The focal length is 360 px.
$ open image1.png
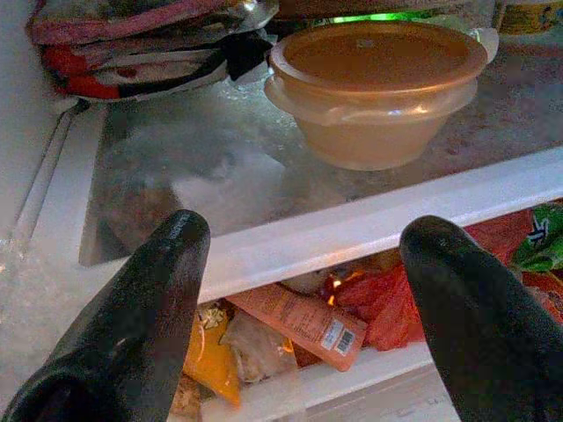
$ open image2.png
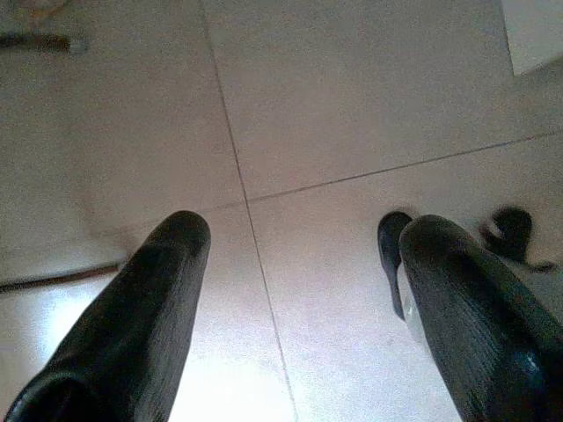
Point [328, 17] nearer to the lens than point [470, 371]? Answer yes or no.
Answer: no
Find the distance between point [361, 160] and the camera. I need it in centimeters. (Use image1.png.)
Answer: about 26.0 centimeters
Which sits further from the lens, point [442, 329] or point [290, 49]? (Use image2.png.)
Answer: point [290, 49]
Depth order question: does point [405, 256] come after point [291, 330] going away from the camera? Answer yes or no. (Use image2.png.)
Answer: no
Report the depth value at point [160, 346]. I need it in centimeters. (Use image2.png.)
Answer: about 6.4 centimeters
